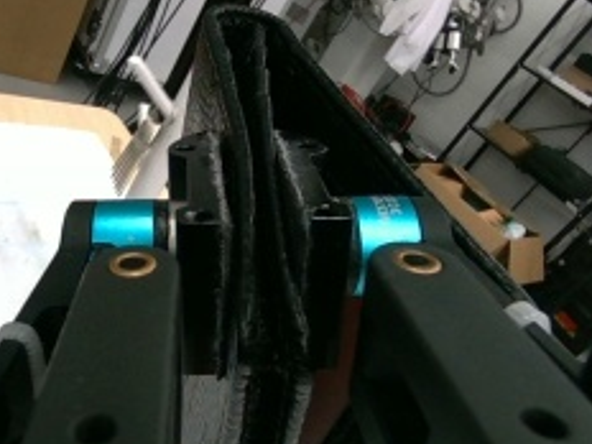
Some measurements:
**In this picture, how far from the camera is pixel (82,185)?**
about 0.54 m

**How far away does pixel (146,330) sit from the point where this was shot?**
about 0.06 m

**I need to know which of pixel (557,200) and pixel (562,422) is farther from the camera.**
pixel (557,200)

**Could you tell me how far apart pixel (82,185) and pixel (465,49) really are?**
about 3.03 m

